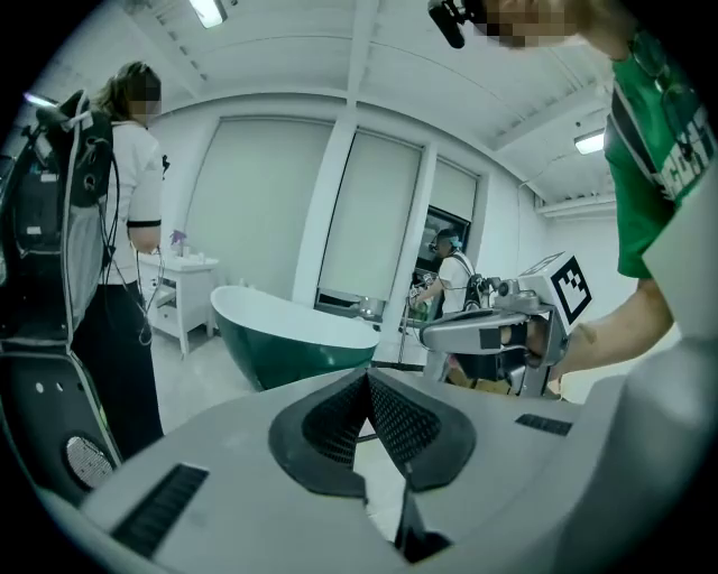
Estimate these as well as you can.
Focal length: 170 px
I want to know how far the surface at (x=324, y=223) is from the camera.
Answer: 1.48 m.
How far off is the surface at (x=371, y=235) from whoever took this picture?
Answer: 1.70 m.
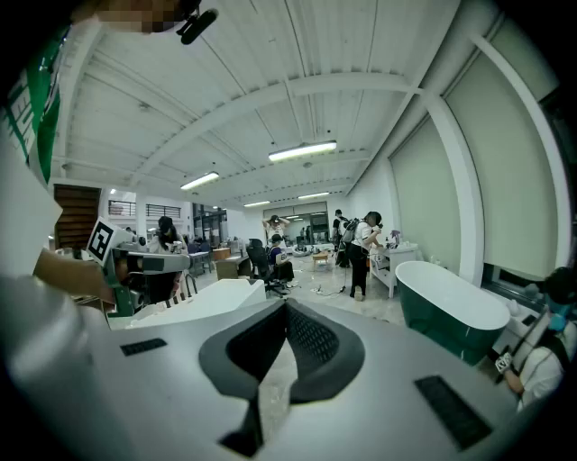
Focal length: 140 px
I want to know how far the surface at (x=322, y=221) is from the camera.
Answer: 5.09 m.
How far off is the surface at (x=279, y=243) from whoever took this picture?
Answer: 2.53 m.
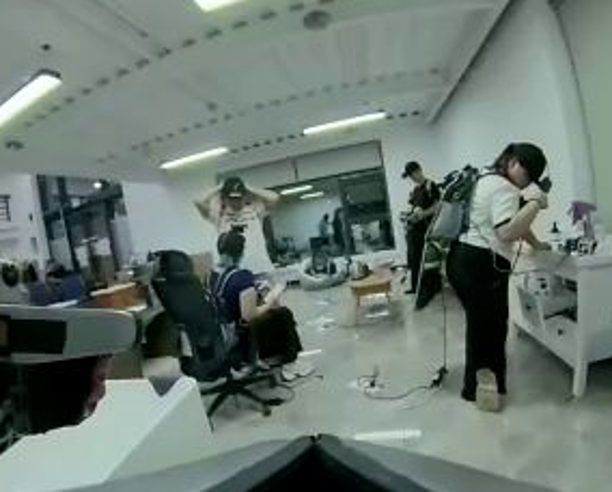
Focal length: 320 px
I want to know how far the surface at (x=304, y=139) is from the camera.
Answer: 4.74 m.
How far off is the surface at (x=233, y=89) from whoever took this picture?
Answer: 3.65 m.
